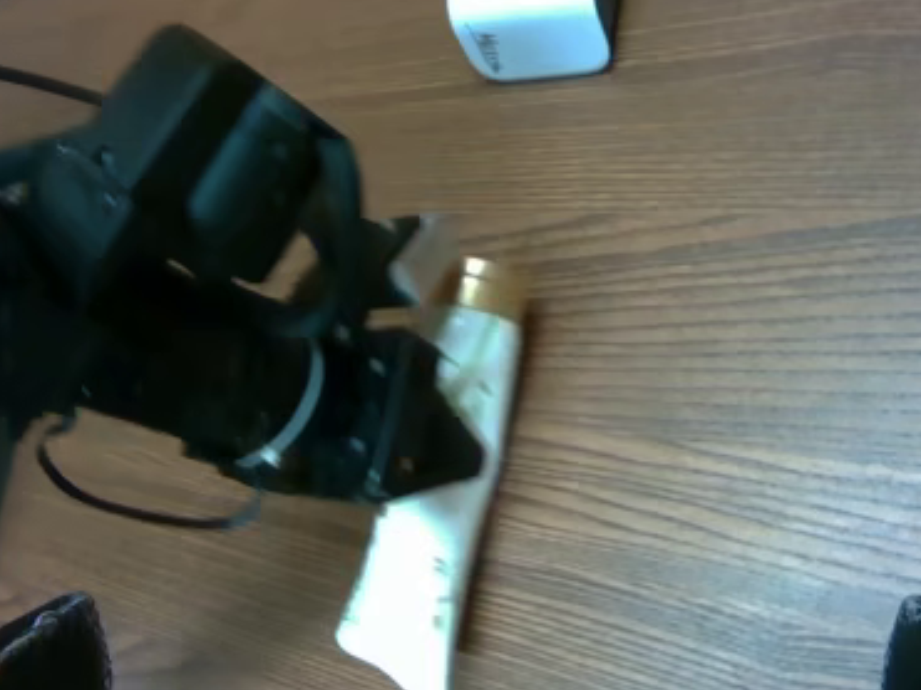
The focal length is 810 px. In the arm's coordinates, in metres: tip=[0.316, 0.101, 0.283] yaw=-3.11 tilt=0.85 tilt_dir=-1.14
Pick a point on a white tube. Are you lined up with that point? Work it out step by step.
White tube: at (408, 599)
Going straight down, the gripper lands at: (769, 630)
Error right in the image ≈ -0.159 m
Error up in the image ≈ 0.013 m
Image right, in the arm's axes = (cos(yaw), sin(yaw)) = (cos(-3.11), sin(-3.11)) = (-1.000, -0.032)
Image up, in the arm's axes = (-sin(yaw), cos(yaw)) = (0.032, -1.000)
Move = error right * image right + error up * image up = -0.159 * (-1.000, -0.032) + 0.013 * (0.032, -1.000) = (0.159, -0.008) m
Target = tip + move = (0.316, 0.101) + (0.159, -0.008) = (0.475, 0.093) m
Length of the move = sqrt(0.159^2 + (-0.008)^2) = 0.159 m
Lined up (within 0.02 m)? 0.159 >= 0.02, so no
